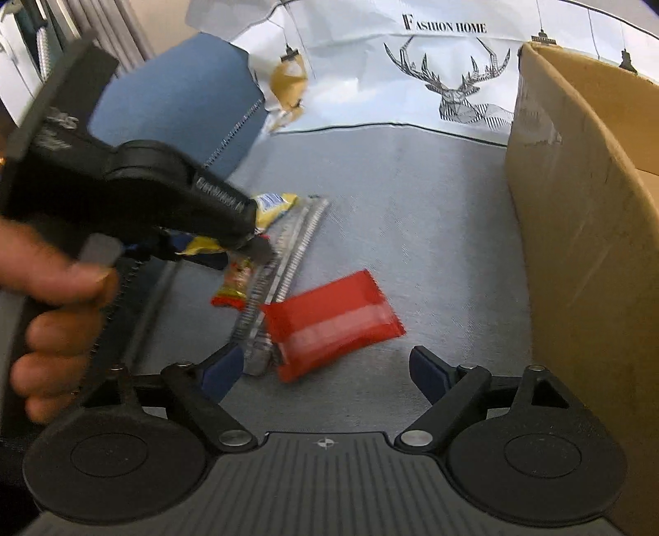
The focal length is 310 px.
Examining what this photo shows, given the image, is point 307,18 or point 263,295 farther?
point 307,18

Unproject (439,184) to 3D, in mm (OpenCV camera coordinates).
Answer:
(98, -82, 250)

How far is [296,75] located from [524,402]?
47.1cm

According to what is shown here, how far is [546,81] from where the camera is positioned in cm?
12.3

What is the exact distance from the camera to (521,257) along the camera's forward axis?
196mm

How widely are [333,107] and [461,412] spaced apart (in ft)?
1.259

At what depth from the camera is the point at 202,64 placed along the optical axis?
0.911 feet

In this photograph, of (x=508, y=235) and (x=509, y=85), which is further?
(x=509, y=85)

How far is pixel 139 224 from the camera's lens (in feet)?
0.397

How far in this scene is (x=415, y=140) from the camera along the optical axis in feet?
0.936

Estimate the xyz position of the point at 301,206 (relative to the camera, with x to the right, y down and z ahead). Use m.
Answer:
(-0.023, -0.061, 0.262)

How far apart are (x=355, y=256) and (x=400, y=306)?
53mm

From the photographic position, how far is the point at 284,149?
0.330m

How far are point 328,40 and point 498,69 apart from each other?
257 mm

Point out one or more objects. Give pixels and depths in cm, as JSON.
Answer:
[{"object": "red packet", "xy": [334, 322], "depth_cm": 14.7}, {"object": "yellow bar", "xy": [272, 206], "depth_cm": 24.7}, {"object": "silver packet", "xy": [284, 264], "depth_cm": 22.8}, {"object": "small orange-red packet", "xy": [235, 285], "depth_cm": 22.3}, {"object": "open cardboard box", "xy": [585, 215], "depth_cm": 10.2}, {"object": "white deer-print cloth", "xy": [412, 74], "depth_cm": 36.8}]

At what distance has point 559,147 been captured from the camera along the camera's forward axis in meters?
0.124

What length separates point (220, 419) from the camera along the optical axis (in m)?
0.064

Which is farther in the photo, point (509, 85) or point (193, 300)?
point (509, 85)
